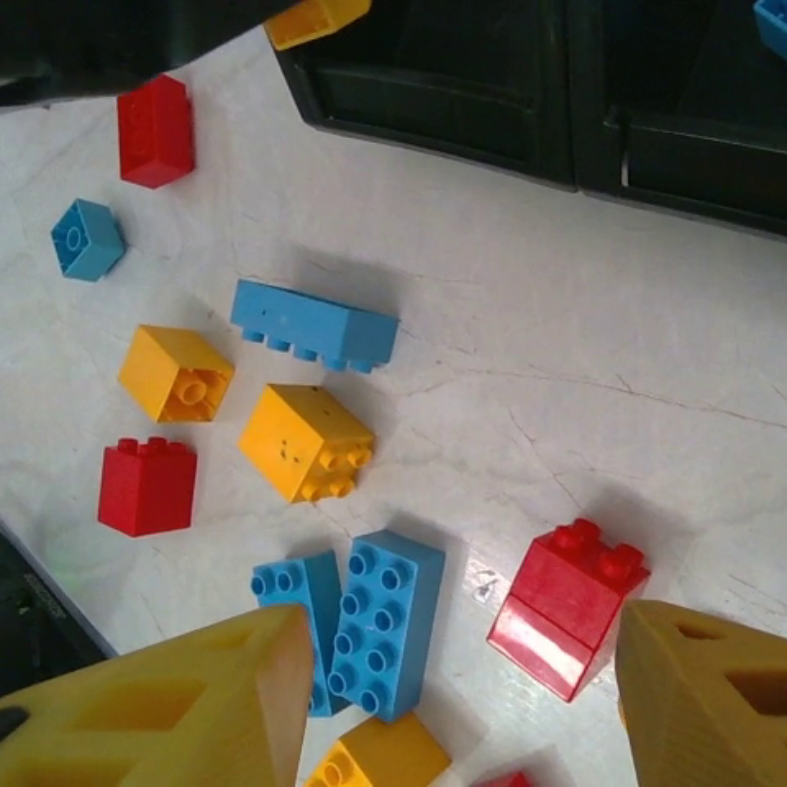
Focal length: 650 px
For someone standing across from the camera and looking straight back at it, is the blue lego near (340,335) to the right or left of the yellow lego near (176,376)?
left
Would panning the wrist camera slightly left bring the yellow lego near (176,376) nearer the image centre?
yes
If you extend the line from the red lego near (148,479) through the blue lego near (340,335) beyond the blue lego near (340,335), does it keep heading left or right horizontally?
right
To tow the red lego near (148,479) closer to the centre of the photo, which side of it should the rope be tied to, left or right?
right
